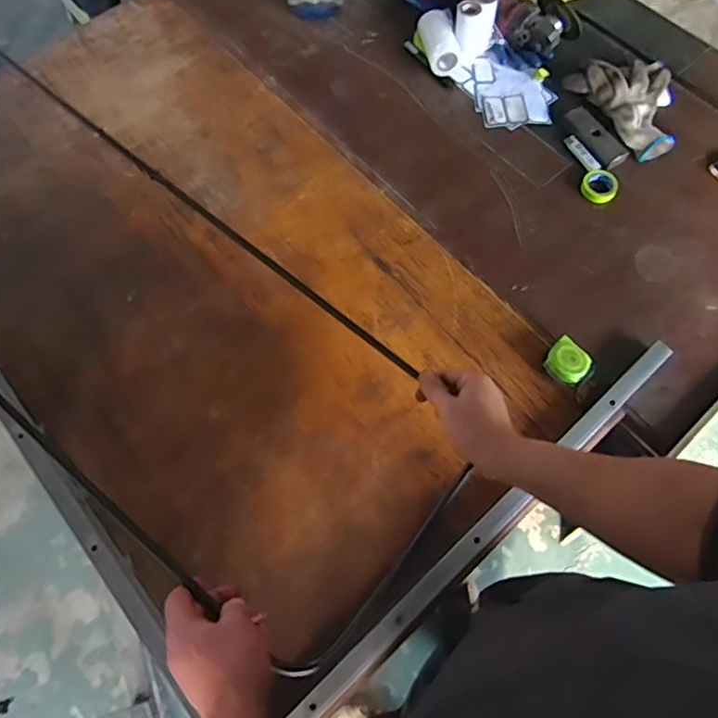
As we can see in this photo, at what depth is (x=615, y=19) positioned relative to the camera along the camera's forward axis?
3.672 feet

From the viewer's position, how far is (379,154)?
971 millimetres

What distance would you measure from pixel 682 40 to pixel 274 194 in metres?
0.859

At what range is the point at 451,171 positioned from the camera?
0.928 metres

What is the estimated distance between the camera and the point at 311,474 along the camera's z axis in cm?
75.9

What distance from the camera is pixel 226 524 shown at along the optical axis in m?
0.742

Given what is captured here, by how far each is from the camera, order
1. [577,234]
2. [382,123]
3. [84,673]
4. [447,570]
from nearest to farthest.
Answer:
[447,570], [577,234], [382,123], [84,673]

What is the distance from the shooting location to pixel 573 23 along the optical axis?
95.9 cm

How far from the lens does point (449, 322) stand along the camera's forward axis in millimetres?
815

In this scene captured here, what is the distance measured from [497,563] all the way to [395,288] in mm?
877

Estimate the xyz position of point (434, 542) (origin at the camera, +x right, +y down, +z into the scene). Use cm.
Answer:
(9.5, 22.4, 69.2)

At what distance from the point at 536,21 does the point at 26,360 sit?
3.361 feet

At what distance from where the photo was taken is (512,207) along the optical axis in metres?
0.892

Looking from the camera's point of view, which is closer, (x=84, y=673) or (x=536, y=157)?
(x=536, y=157)

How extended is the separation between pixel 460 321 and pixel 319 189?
0.332 m

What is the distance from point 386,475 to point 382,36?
0.837 meters

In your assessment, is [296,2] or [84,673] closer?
[296,2]

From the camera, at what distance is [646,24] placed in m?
1.075

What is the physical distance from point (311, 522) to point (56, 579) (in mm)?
1029

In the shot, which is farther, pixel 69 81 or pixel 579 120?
pixel 69 81

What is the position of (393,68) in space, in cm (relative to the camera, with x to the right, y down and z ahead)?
(6.7, -55.7, 103.1)

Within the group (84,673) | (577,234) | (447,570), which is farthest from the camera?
(84,673)

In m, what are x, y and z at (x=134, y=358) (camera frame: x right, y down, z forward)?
(-0.327, -0.004, 0.837)
